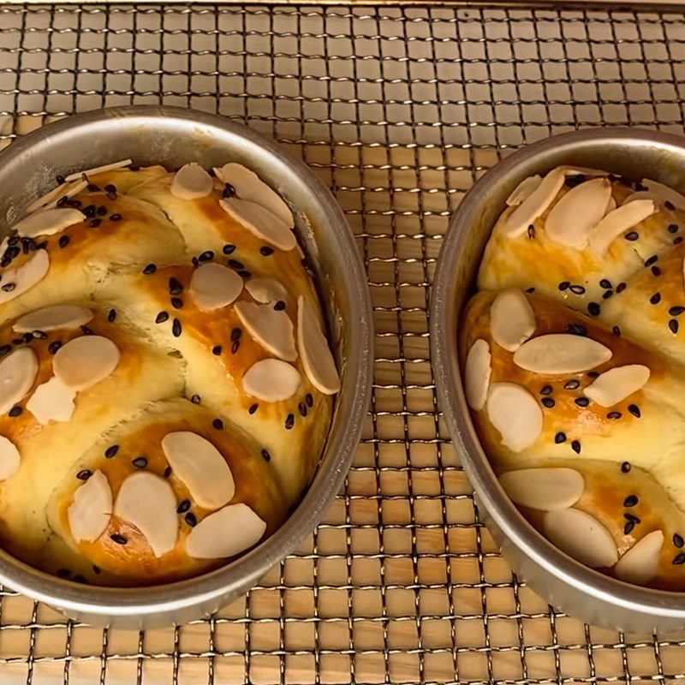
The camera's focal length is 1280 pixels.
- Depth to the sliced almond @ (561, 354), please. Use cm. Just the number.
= 28.9
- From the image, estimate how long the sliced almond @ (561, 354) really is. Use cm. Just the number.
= 2.2
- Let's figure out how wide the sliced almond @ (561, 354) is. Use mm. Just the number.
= 9
